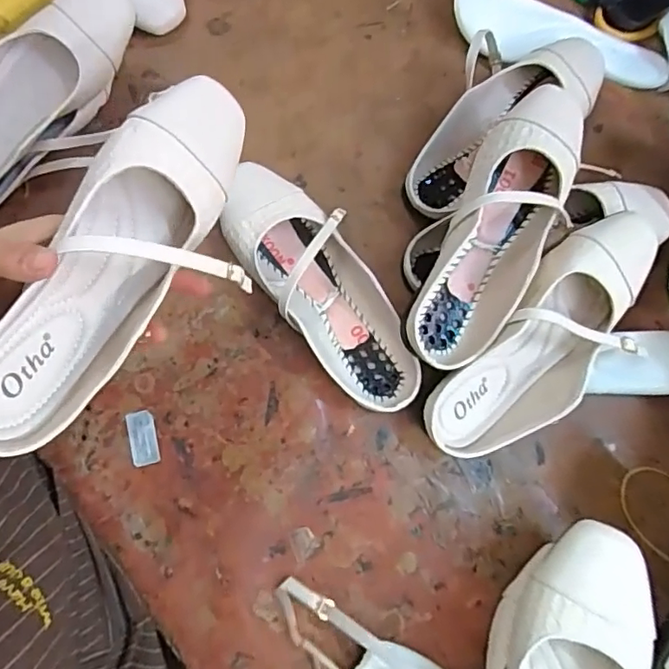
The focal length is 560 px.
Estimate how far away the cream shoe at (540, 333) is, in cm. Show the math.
Opposite edges: (650, 224), (455, 457)
True span across the view ≈ 23.0 cm
Span in the image = √((650 − 455)² + (457 − 224)²) = 304 px
Distance from the camera = focal length × true span / span in the image = 560 × 23.0 / 304 = 42.4 cm
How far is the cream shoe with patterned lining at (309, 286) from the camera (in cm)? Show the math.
Opposite edges: (238, 167), (418, 393)
True span across the view ≈ 23.3 cm
Span in the image = √((418 − 238)² + (393 − 167)²) = 289 px
Distance from the camera = focal length × true span / span in the image = 560 × 23.3 / 289 = 45.1 cm
